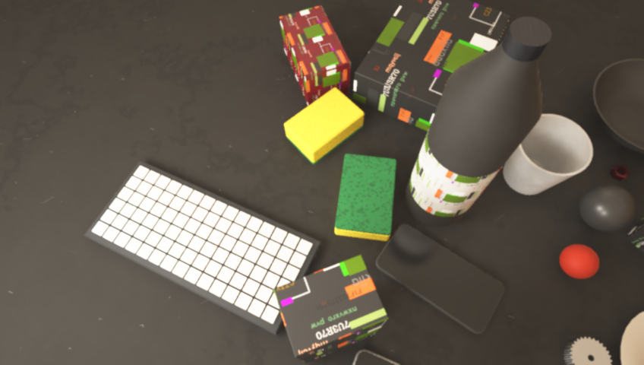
Q1. i need the depth for the sponge at 324,125
Report lengths in mm.
A1. roughly 595 mm

Q2. From this vantage point, how far off is the spot at pixel 134,70? Report lengths in mm.
A2. roughly 700 mm

Q3. Assess if the spot at pixel 269,346 is at a larger distance from the camera than the spot at pixel 292,80. Return a boolean.
A3. false

Q4. Give me the range from the camera to the nut at 620,169. Report lengths in mm.
A4. roughly 589 mm

Q5. Which of the spot at pixel 453,1 and the phone at 441,277 is at the front, depth-wise?
A5. the phone at 441,277

Q6. Length of the straight line joining the sponge at 324,125 and the phone at 441,277? Report lengths in mm.
A6. roughly 264 mm

Q7. Can you tell how far the spot at pixel 369,130 is from the camera? Report lengths in mm.
A7. roughly 635 mm

Q8. Range to the spot at pixel 93,234? Report lengths in mm.
A8. roughly 558 mm

